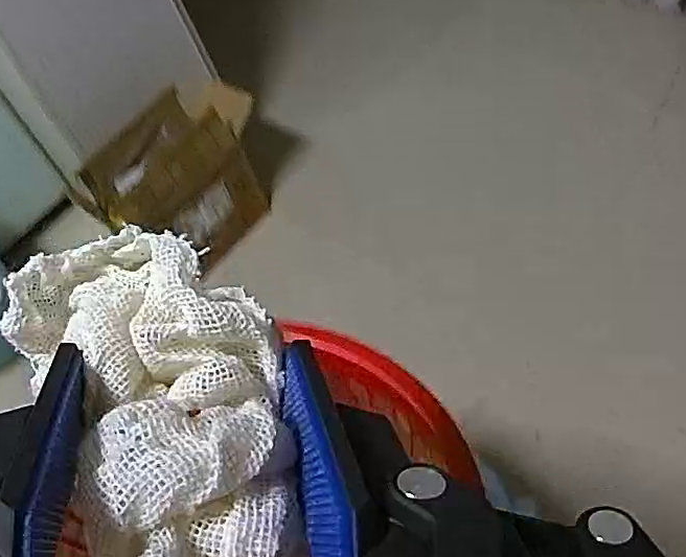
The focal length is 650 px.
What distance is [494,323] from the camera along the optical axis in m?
0.997

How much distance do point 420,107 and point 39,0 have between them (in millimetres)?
787

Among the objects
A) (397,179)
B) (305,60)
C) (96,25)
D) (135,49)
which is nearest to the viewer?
(96,25)

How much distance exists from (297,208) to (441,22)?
632 millimetres

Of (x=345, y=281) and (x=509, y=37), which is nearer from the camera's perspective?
(x=345, y=281)

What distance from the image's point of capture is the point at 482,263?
1067 millimetres

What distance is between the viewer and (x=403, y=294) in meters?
1.069

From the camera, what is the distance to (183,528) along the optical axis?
96 mm

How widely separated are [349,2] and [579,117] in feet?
2.459

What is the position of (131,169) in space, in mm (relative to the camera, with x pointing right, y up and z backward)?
(-378, 195, -1099)

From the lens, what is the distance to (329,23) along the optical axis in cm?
157.6

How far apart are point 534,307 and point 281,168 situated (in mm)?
597

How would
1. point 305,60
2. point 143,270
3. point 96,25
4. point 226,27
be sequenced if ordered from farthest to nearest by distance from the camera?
point 226,27
point 305,60
point 96,25
point 143,270

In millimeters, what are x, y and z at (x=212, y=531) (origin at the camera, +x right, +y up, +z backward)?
(-19, -41, -97)

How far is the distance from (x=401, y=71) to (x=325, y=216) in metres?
0.427

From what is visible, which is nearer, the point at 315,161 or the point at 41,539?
the point at 41,539

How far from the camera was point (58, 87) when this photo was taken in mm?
958

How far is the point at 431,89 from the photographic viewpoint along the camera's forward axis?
1336 millimetres

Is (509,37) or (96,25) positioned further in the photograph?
(509,37)

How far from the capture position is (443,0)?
4.975 feet

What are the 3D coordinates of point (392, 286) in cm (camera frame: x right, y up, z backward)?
(8.4, -1.5, -108.1)

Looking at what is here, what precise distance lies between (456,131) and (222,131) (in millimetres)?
474

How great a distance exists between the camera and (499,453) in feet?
2.881
